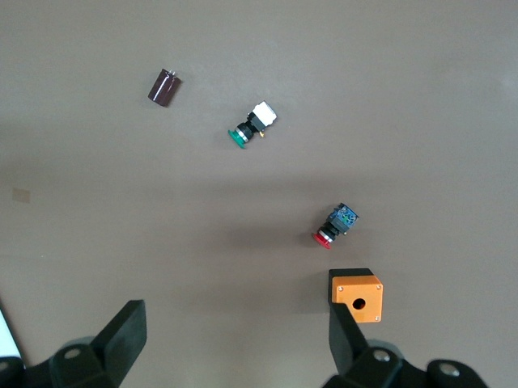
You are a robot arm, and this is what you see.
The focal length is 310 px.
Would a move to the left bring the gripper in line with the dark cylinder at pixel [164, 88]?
yes

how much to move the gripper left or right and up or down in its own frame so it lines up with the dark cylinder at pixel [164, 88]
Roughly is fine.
left 14 centimeters, up 19 centimeters

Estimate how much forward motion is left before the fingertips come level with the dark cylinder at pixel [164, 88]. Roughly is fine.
35 centimeters

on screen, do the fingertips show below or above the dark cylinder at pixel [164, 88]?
below

